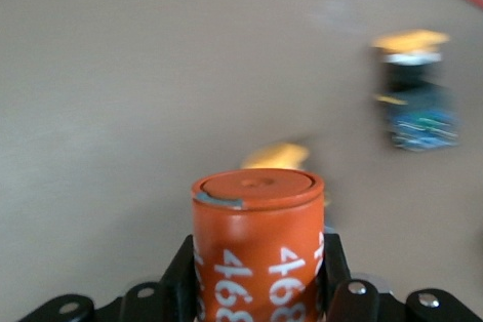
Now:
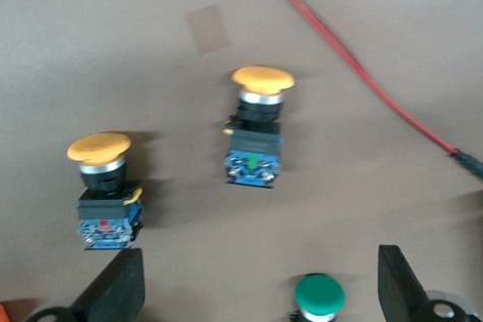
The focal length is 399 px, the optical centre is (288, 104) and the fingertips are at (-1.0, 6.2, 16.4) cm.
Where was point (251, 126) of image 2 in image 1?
[408, 87]
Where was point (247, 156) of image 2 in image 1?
[416, 118]
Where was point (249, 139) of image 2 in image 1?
[413, 101]
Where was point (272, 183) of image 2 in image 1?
[446, 138]
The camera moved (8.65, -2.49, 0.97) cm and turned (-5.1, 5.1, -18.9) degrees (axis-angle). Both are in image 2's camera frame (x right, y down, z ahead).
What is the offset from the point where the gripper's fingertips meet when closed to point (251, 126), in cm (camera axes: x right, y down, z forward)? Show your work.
Same point in image 1: (408, 87)
Lens distortion: small
Corrected for the turn = (408, 87) rotated by (5.1, -5.1, 18.9) degrees = (376, 86)
Disparity in x = 376 - 251 = 125 px
Pixels from centre = 376 - 288 = 88 px
Depth = (focal length × move right - pixels from centre × move ahead) / disparity = (399 × 8.65 - 88 × 0.97) / 125 = (3451.35 - 85.36) / 125 = 3365.99 / 125 = 26.9 cm
Right of the camera = (x - centre x) × depth / focal length = (251 - 288) × 26.9 / 399 = -2.5 cm
Down from the camera = (y - centre y) × depth / focal length = (126 - 104) × 26.9 / 399 = 1.5 cm
From the fingertips = (right, down, depth) - fingertips = (-2.5, 1.5, 26.9) - (-1.0, 6.2, 16.4) = (-1.5, -4.7, 10.5) cm
Between the fingers? no
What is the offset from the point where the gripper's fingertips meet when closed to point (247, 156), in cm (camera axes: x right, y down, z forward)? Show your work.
Same point in image 1: (416, 118)
Lens distortion: small
Corrected for the turn = (416, 118) rotated by (5.1, -5.1, 18.9) degrees = (373, 117)
Disparity in x = 373 - 247 = 126 px
Pixels from centre = 373 - 288 = 85 px
Depth = (focal length × move right - pixels from centre × move ahead) / disparity = (399 × 8.65 - 85 × 0.97) / 126 = (3451.35 - 82.45) / 126 = 3368.9 / 126 = 26.7 cm
Right of the camera = (x - centre x) × depth / focal length = (247 - 288) × 26.7 / 399 = -2.7 cm
Down from the camera = (y - centre y) × depth / focal length = (156 - 104) × 26.7 / 399 = 3.5 cm
From the fingertips = (right, down, depth) - fingertips = (-2.7, 3.5, 26.7) - (-1.0, 6.2, 16.4) = (-1.7, -2.7, 10.3) cm
Between the fingers? no
